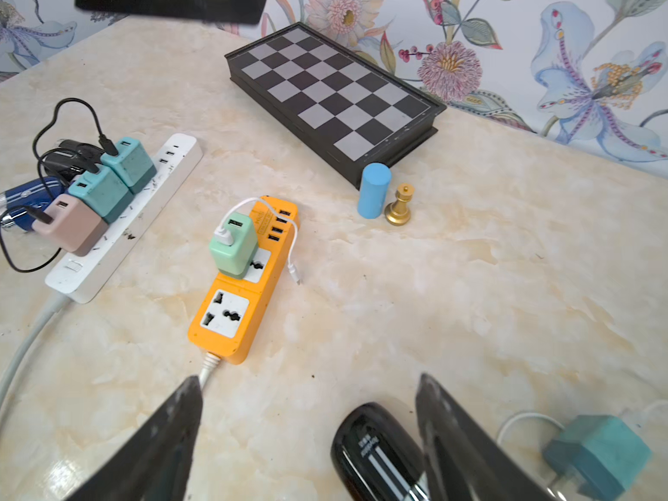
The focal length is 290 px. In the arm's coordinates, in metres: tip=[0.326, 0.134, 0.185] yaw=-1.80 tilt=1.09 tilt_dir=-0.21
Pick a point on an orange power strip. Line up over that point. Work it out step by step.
Orange power strip: at (224, 326)
Where the gripper would land: (314, 431)
Error right in the image ≈ -0.078 m
Error up in the image ≈ 0.071 m
Image right, in the arm's axes = (cos(yaw), sin(yaw)) = (cos(-1.80), sin(-1.80)) = (-0.227, -0.974)
Image up, in the arm's axes = (-sin(yaw), cos(yaw)) = (0.974, -0.227)
Move = error right × image right + error up × image up = -0.078 × (-0.227, -0.974) + 0.071 × (0.974, -0.227) = (0.087, 0.060) m
Goal = tip + move = (0.326, 0.134) + (0.087, 0.060) = (0.413, 0.194) m
Length of the move = √(0.087² + 0.060²) = 0.106 m
Lined up before moving (within 0.02 m)? 0.106 ≥ 0.02, so no
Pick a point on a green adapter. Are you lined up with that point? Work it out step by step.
Green adapter: at (233, 258)
Where the gripper would land: (314, 431)
Error right in the image ≈ -0.067 m
Error up in the image ≈ 0.111 m
Image right, in the arm's axes = (cos(yaw), sin(yaw)) = (cos(-1.80), sin(-1.80)) = (-0.227, -0.974)
Image up, in the arm's axes = (-sin(yaw), cos(yaw)) = (0.974, -0.227)
Move = error right × image right + error up × image up = -0.067 × (-0.227, -0.974) + 0.111 × (0.974, -0.227) = (0.123, 0.040) m
Goal = tip + move = (0.326, 0.134) + (0.123, 0.040) = (0.449, 0.174) m
Length of the move = √(0.123² + 0.040²) = 0.129 m
Lined up (within 0.02 m)? 0.129 ≥ 0.02, so no
